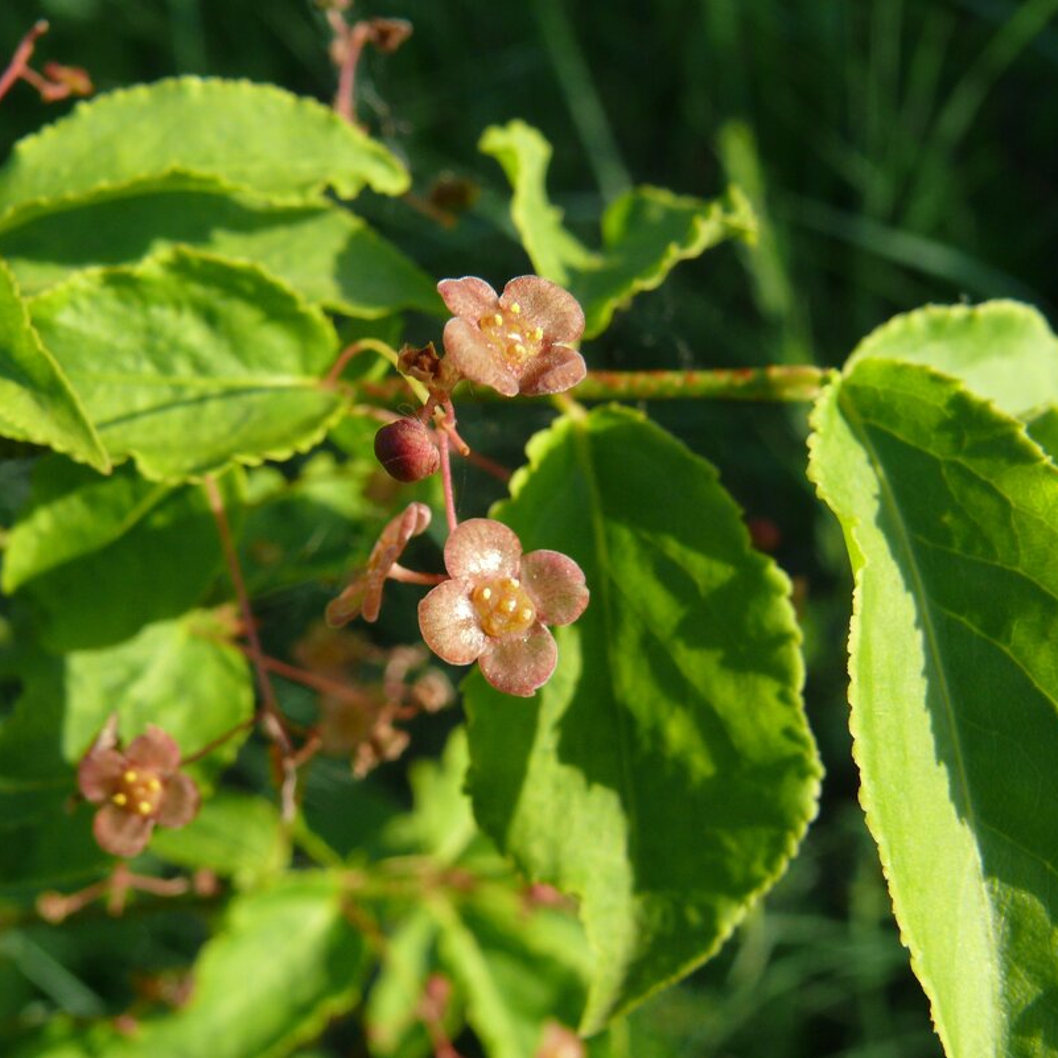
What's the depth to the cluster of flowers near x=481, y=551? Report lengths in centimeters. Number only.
10.8
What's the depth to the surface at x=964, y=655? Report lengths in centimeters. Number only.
11.2
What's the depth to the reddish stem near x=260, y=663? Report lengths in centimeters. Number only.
12.6
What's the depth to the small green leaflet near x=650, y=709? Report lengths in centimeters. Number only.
11.7
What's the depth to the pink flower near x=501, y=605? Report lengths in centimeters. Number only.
10.8
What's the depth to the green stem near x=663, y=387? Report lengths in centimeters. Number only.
12.4
